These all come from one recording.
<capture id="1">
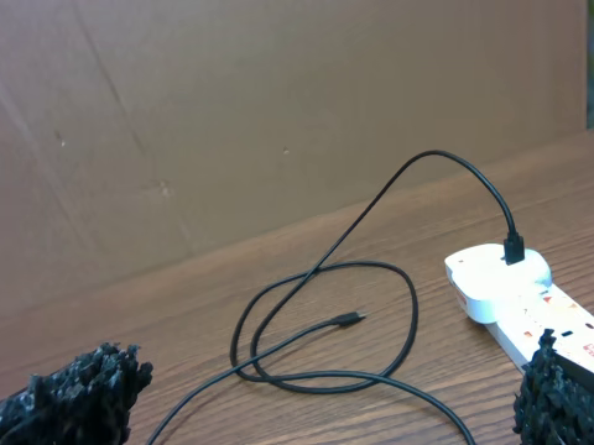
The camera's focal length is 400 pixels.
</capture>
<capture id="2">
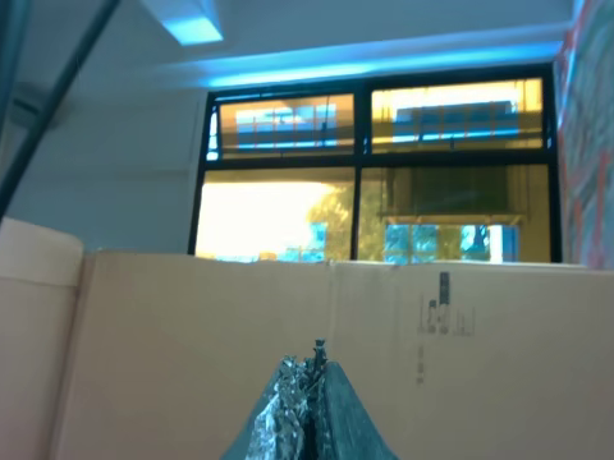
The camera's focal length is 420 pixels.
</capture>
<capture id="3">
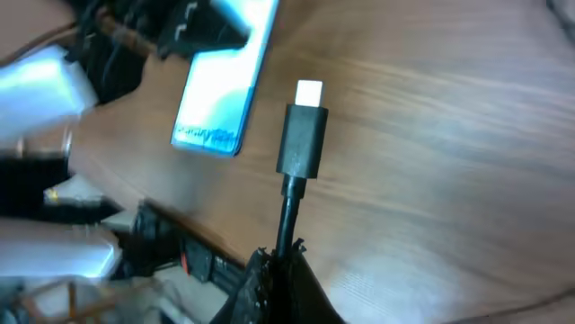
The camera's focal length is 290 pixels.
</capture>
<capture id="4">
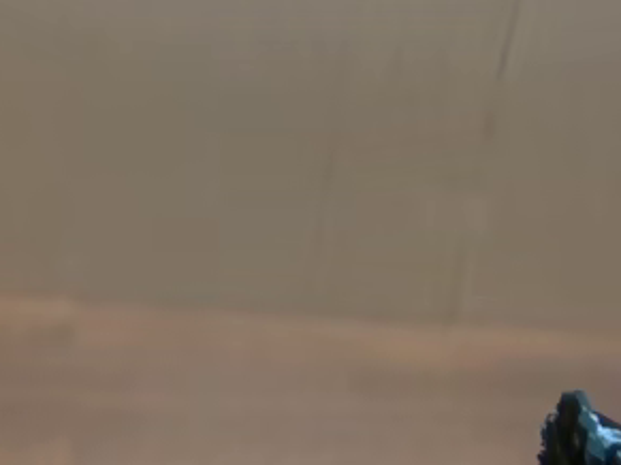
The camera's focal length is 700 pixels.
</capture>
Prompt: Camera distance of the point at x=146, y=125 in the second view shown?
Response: 3.299 metres.

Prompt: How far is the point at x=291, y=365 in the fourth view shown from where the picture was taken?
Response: 0.591 metres.

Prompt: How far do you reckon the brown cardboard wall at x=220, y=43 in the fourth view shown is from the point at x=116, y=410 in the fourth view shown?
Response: 0.313 metres.

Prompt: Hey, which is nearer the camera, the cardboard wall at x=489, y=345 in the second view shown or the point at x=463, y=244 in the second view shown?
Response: The cardboard wall at x=489, y=345 in the second view shown.

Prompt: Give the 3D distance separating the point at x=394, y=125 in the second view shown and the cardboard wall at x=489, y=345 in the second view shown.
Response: 2.321 metres.

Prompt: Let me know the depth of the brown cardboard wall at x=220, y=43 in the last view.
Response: 0.587 metres.

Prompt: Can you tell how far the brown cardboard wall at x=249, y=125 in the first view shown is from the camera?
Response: 0.582 metres.

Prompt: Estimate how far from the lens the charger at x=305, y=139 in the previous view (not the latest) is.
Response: 0.087 metres.

